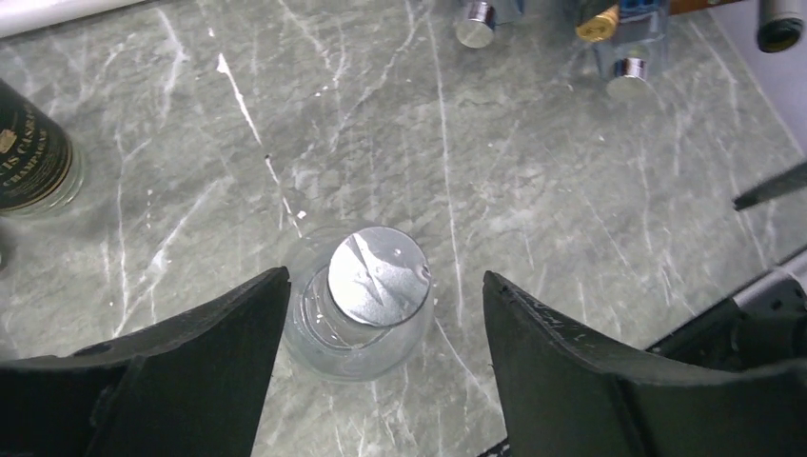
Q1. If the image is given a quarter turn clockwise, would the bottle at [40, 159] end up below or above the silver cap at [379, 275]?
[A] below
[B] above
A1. [B] above

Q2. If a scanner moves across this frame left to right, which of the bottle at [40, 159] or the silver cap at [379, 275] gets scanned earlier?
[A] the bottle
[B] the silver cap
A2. [A] the bottle

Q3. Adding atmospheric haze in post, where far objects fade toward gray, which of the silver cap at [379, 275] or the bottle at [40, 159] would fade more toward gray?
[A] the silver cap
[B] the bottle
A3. [B] the bottle

